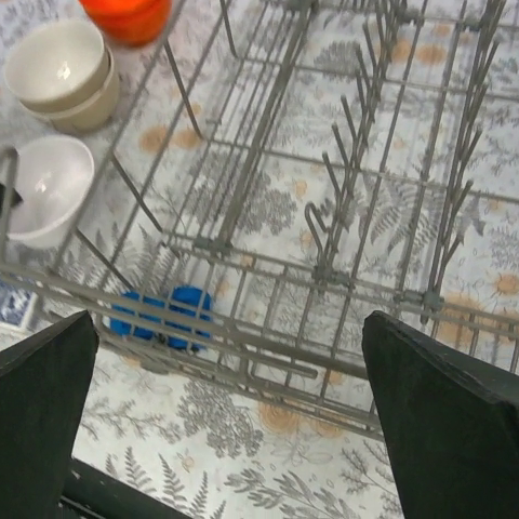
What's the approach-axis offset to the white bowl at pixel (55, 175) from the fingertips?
27.9 cm
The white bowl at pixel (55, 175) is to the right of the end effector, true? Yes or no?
No
